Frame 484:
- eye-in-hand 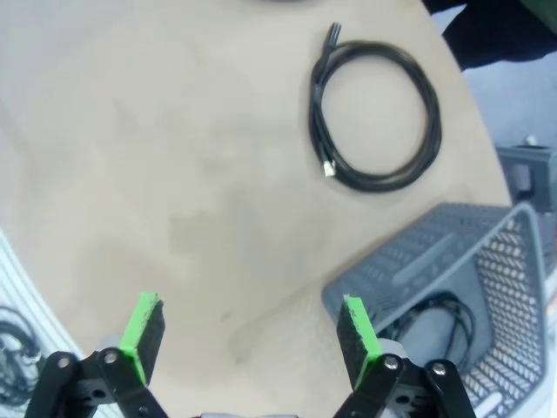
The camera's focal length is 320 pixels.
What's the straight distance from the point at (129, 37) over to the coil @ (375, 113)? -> Approx. 28.2 cm
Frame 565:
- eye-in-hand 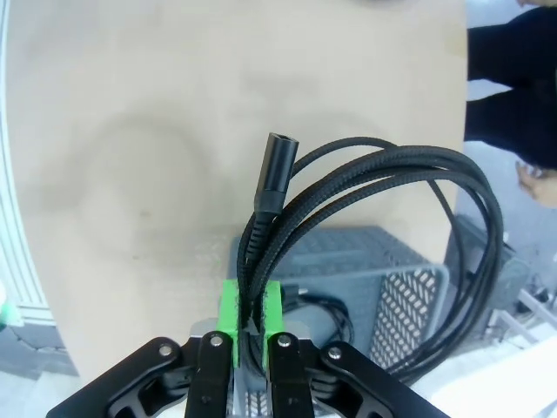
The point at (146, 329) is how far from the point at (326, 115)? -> Approx. 36.9 cm
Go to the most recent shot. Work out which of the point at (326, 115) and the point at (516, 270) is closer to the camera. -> The point at (326, 115)
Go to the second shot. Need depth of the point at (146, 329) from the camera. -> Approx. 40.1 cm
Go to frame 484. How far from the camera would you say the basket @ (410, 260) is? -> Approx. 28.1 cm
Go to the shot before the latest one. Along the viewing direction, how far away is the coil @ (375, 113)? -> Approx. 32.4 cm
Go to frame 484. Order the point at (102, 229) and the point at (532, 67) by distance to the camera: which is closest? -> The point at (102, 229)
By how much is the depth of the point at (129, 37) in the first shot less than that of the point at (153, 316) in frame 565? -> 12.1 cm
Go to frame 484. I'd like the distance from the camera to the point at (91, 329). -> Approx. 31.3 cm
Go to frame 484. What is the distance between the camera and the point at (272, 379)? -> Approx. 35.3 cm
